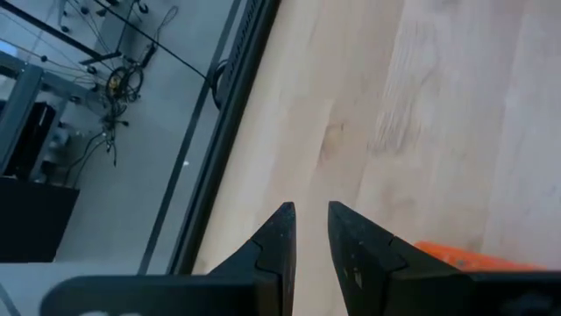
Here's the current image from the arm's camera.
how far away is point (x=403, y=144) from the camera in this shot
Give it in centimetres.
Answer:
It's 24.2 cm away.
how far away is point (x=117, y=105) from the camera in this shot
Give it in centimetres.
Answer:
It's 220.9 cm away.
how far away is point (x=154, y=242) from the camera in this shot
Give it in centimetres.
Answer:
It's 159.9 cm away.
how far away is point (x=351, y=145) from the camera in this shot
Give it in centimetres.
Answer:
It's 26.5 cm away.
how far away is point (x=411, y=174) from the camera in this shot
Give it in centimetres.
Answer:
It's 23.2 cm away.
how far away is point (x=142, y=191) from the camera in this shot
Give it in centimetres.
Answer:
It's 178.6 cm away.
